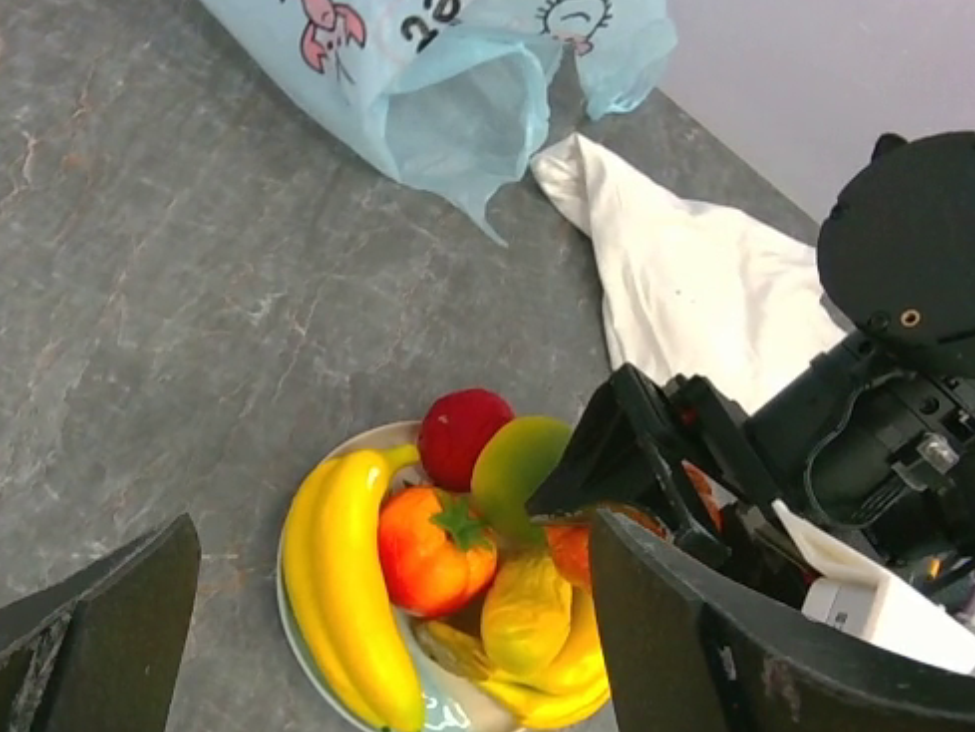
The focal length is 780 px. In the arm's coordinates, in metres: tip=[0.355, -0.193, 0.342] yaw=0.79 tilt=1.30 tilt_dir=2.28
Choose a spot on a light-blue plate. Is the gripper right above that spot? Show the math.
Light-blue plate: at (465, 721)
Spot straight below the gripper: (238, 692)
Gap right in the image ≈ 0.136 m
Gap up in the image ≈ -0.013 m
Image right, in the arm's axes = (cos(yaw), sin(yaw)) = (cos(0.79), sin(0.79)) = (0.704, 0.710)
Image up, in the arm's axes = (-sin(yaw), cos(yaw)) = (-0.710, 0.704)
Move = gap right × image right + gap up × image up = 0.136 × (0.704, 0.710) + (-0.013) × (-0.710, 0.704) = (0.105, 0.087) m
Target = tip + move = (0.355, -0.193) + (0.105, 0.087) = (0.460, -0.106) m
Length of the move = √(0.105² + 0.087²) = 0.136 m
Lined up (within 0.02 m)? 0.136 ≥ 0.02, so no
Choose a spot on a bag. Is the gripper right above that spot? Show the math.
Bag: at (421, 58)
Spot straight below the gripper: (238, 692)
Gap right in the image ≈ 0.077 m
Gap up in the image ≈ 0.382 m
Image right, in the arm's axes = (cos(yaw), sin(yaw)) = (cos(0.79), sin(0.79)) = (0.704, 0.710)
Image up, in the arm's axes = (-sin(yaw), cos(yaw)) = (-0.710, 0.704)
Move = gap right × image right + gap up × image up = 0.077 × (0.704, 0.710) + 0.382 × (-0.710, 0.704) = (-0.217, 0.324) m
Target = tip + move = (0.355, -0.193) + (-0.217, 0.324) = (0.138, 0.131) m
Length of the move = √((-0.217)² + 0.324²) = 0.390 m
Lined up (within 0.02 m)? 0.390 ≥ 0.02, so no
